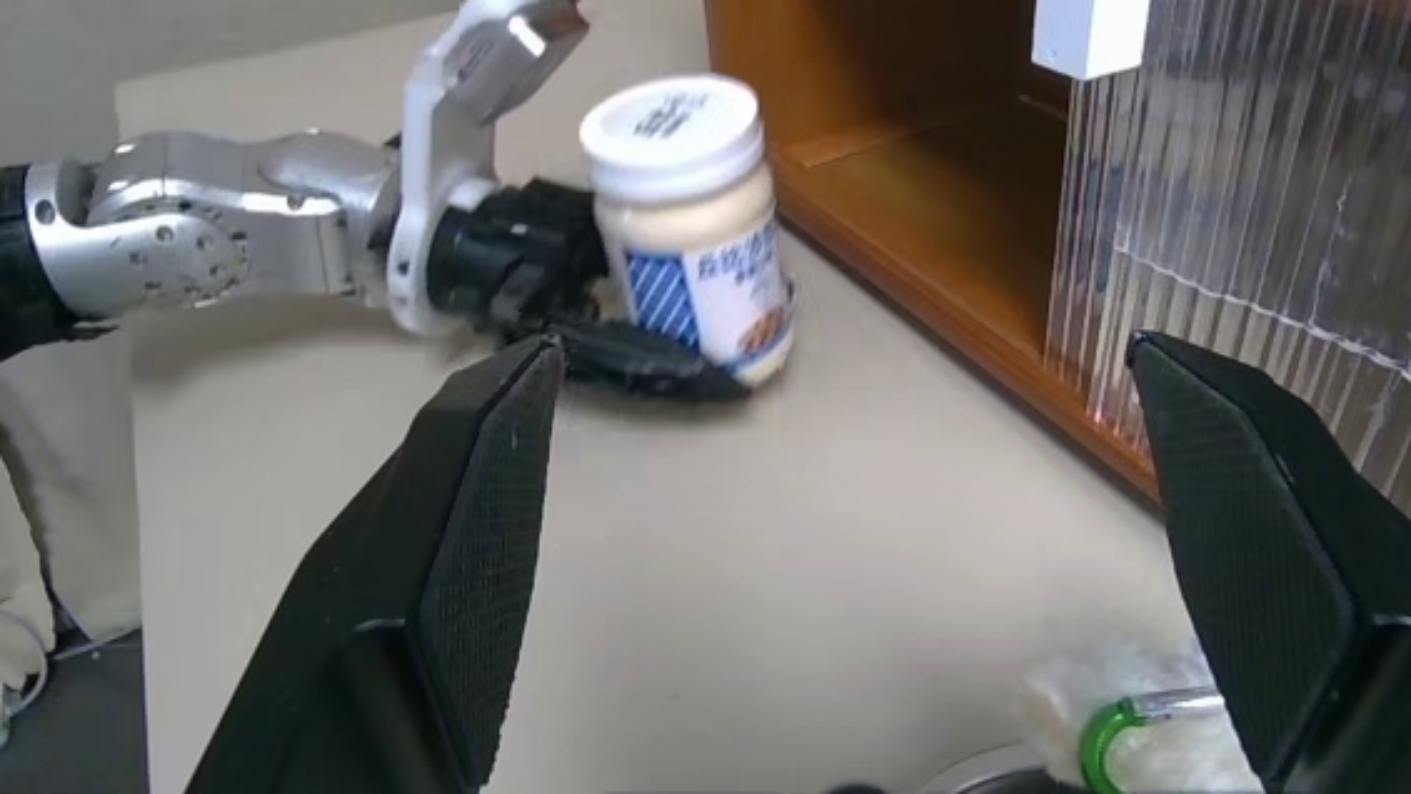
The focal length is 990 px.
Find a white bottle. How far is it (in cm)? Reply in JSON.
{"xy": [683, 181], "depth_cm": 28.7}
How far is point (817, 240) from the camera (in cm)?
43.1
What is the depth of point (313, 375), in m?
0.380
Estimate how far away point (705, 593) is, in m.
0.291
